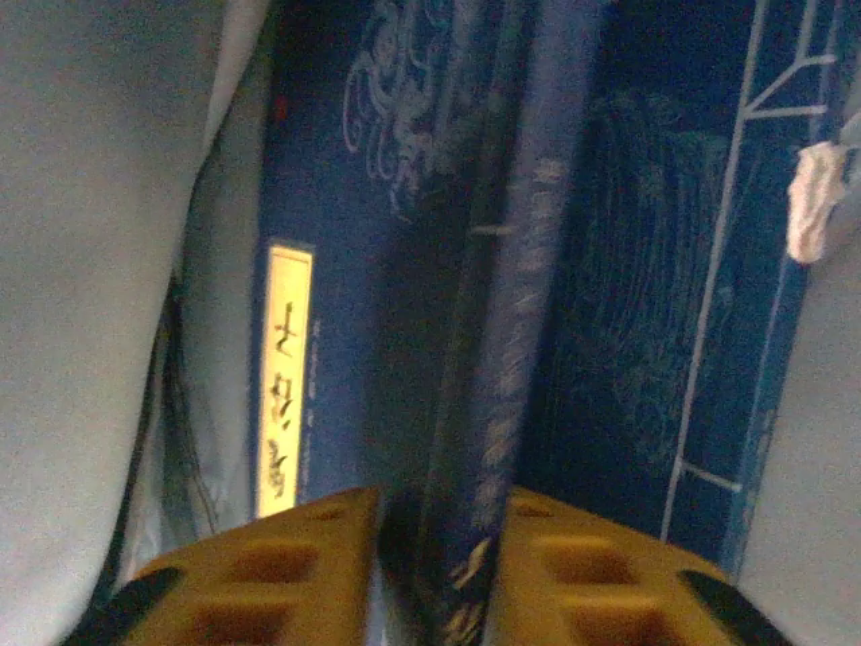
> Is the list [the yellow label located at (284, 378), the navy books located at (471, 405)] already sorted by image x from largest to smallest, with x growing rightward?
no
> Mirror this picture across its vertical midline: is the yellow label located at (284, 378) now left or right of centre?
right
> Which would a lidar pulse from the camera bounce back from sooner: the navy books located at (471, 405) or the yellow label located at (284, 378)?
the navy books
